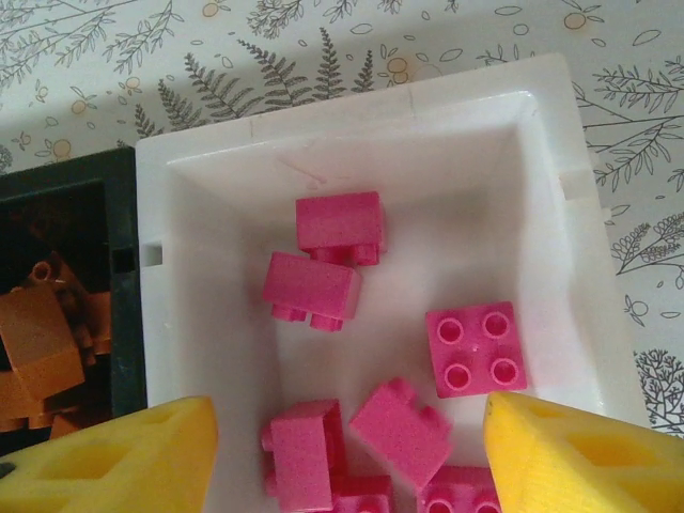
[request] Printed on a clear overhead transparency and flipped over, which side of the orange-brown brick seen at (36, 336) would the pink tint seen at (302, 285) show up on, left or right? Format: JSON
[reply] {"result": "left"}
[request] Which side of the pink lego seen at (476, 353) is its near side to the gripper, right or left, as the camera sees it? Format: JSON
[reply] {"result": "left"}
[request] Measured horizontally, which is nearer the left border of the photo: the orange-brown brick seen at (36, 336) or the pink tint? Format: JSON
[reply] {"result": "the orange-brown brick"}
